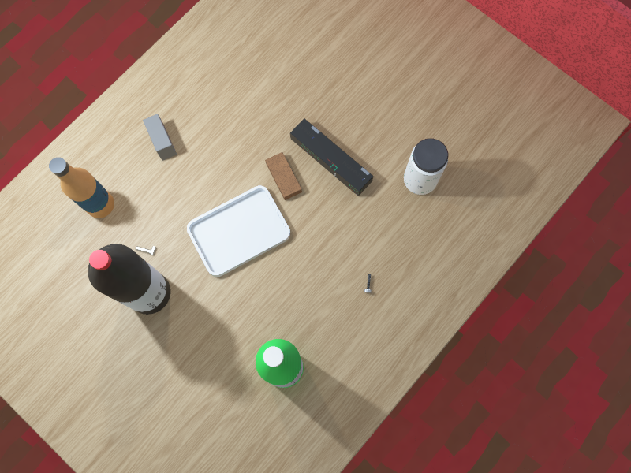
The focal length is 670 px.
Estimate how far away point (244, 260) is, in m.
1.342
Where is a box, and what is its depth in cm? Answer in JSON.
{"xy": [331, 157], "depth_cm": 137.8}
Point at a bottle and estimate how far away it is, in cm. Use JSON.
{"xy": [128, 279], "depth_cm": 110.1}
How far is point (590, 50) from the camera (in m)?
1.347
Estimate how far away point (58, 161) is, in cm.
117.1
